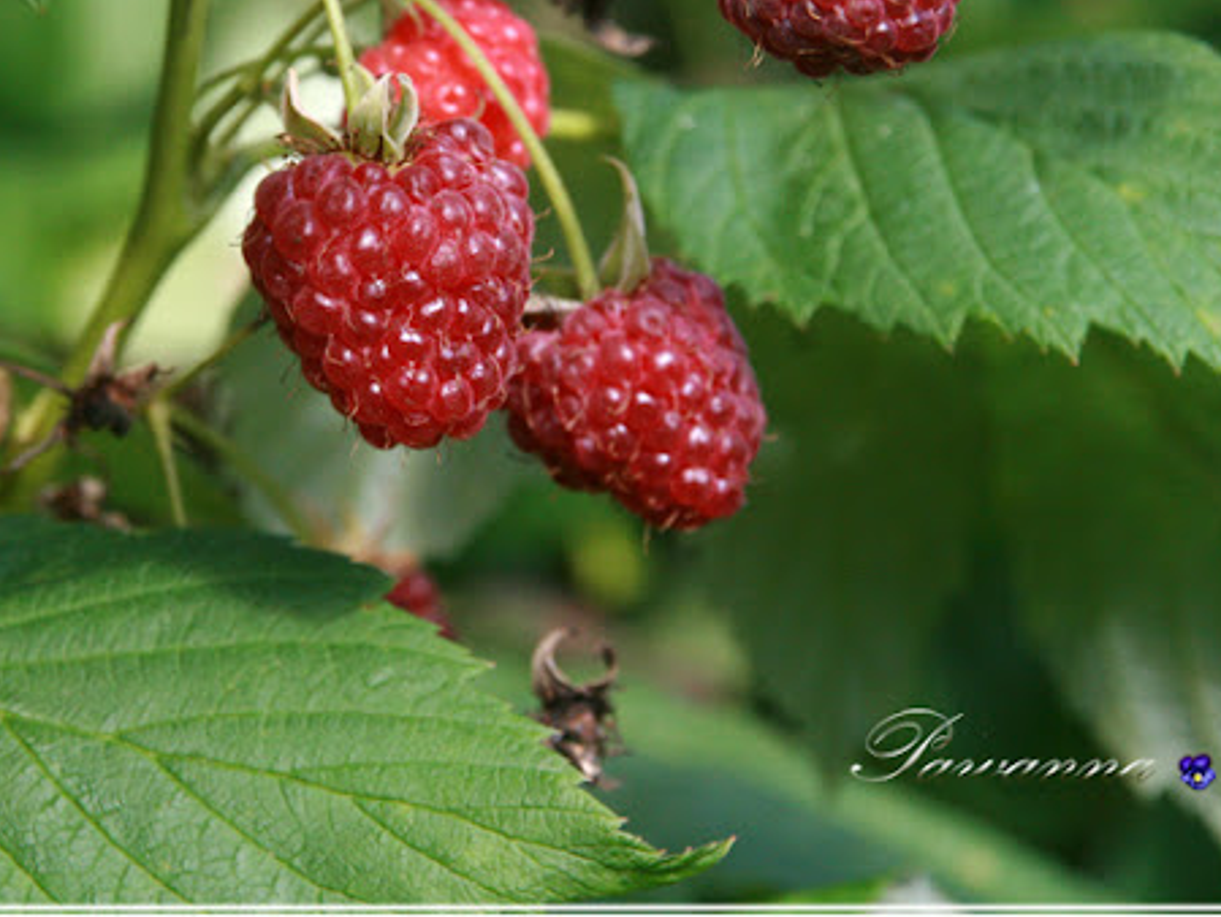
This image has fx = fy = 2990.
the red raspberry @ (400,280) ↔ the thin plant stem @ (150,215) distance ... 1.3 inches
the red raspberry @ (400,280) grasp width ... 0.8 inches
depth reading for the thin plant stem @ (150,215) ... 9.0 inches
the red raspberry @ (400,280) distance from viewpoint ... 8.0 inches
